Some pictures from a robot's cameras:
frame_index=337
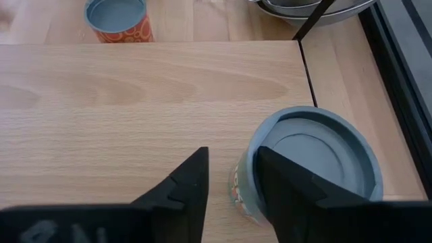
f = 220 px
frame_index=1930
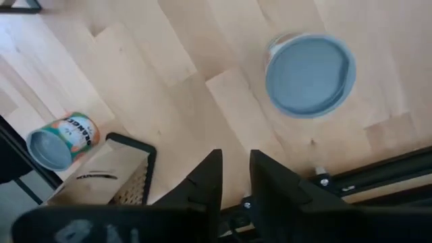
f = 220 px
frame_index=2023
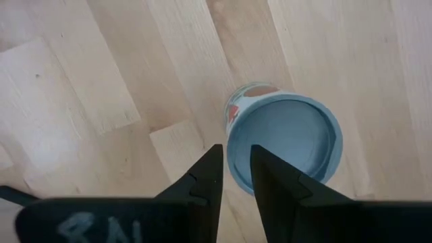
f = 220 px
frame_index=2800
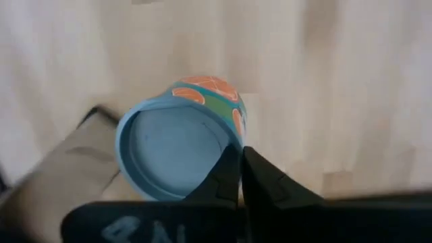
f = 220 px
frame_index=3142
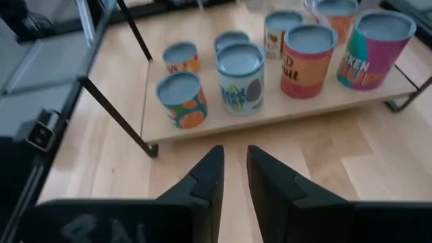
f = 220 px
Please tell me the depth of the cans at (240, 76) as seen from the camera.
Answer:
About 262 mm.
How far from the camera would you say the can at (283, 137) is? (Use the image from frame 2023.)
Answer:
Roughly 129 mm from the viewpoint.
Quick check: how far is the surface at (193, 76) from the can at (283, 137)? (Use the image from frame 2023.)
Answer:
Roughly 102 mm.
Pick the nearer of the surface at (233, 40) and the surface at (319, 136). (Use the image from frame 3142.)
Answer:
The closer one is the surface at (319, 136).
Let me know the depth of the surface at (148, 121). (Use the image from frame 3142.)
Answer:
Roughly 348 mm from the viewpoint.
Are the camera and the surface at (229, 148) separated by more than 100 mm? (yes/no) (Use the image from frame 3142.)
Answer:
yes
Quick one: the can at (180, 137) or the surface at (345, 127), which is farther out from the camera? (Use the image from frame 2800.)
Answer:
The surface at (345, 127) is the more distant one.
